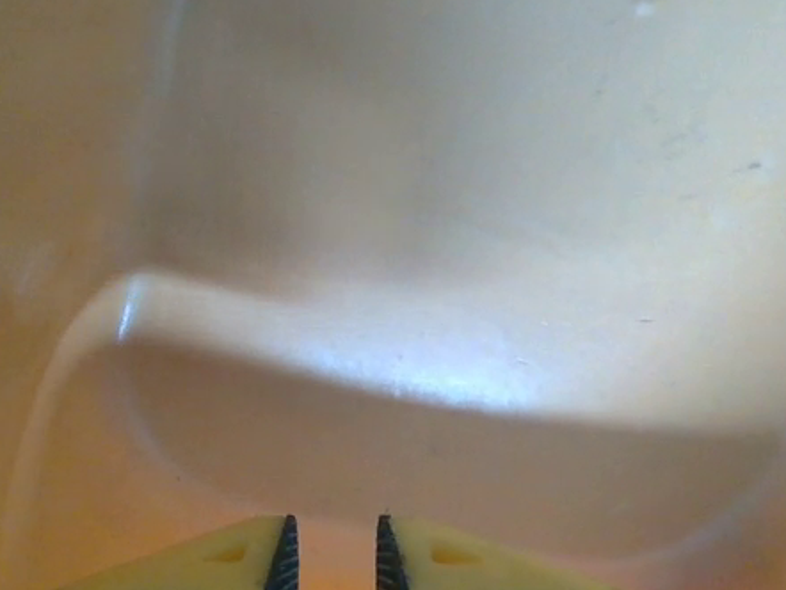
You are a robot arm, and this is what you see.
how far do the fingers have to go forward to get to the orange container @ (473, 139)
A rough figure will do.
Around 4 centimeters to go.

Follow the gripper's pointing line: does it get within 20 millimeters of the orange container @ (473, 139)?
No

